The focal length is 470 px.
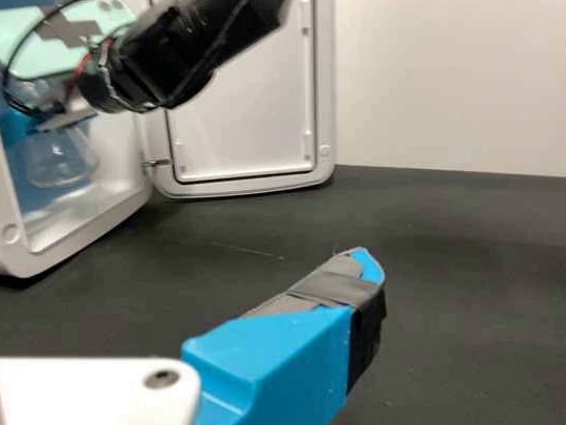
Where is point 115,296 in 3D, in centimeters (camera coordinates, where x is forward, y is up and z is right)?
(41.5, -7.3, -14.6)

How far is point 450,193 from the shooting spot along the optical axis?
61.1 centimetres

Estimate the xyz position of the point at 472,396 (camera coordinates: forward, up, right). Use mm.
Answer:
(297, -116, 120)

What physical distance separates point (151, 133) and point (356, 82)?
0.32m

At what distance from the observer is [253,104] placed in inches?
21.75

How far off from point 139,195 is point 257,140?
0.517 ft

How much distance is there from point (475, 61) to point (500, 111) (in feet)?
0.27

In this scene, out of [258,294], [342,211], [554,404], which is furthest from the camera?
[342,211]

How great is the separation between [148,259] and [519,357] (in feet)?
1.11

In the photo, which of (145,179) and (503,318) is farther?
(145,179)

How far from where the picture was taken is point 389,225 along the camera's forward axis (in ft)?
1.73

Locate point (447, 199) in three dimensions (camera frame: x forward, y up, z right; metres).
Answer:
(0.593, 0.016, 0.209)

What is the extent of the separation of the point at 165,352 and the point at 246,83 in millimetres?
324

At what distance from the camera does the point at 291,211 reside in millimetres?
567

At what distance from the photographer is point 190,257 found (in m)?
0.47

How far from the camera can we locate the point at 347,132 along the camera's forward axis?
72.7cm

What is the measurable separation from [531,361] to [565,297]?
104 millimetres

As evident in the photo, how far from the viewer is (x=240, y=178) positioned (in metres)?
0.58

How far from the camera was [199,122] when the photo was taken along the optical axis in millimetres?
560

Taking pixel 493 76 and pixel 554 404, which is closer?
pixel 554 404

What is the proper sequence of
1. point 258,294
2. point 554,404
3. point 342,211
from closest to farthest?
point 554,404, point 258,294, point 342,211

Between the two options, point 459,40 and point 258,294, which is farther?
point 459,40

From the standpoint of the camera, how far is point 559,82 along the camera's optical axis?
0.65 metres
